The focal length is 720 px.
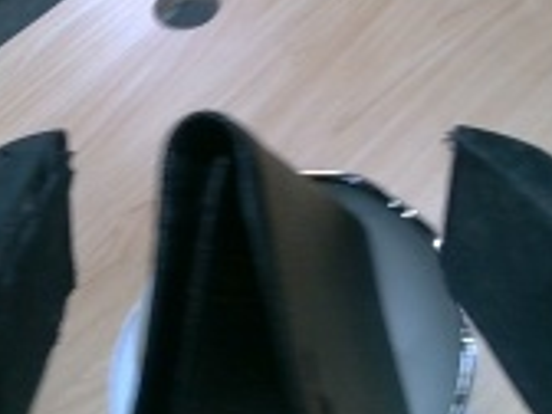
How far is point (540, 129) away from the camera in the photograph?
17.17 inches

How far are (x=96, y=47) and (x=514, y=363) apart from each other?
17.73 inches

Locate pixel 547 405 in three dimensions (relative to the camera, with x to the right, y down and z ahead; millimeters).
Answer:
(29, 22, 85)

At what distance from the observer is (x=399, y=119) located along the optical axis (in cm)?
44.5

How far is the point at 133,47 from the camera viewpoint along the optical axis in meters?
0.490

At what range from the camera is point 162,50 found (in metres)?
0.488

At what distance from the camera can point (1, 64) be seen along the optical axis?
0.490 meters

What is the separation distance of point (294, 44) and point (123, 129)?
0.427 ft

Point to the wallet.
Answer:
(254,340)

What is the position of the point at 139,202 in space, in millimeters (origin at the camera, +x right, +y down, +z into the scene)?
(-82, -3, 421)

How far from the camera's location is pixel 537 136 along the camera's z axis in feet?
1.425

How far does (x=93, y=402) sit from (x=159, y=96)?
0.659 ft

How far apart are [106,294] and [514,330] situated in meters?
0.326

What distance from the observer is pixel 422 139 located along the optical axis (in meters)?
0.436

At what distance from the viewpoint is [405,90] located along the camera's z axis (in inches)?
18.00
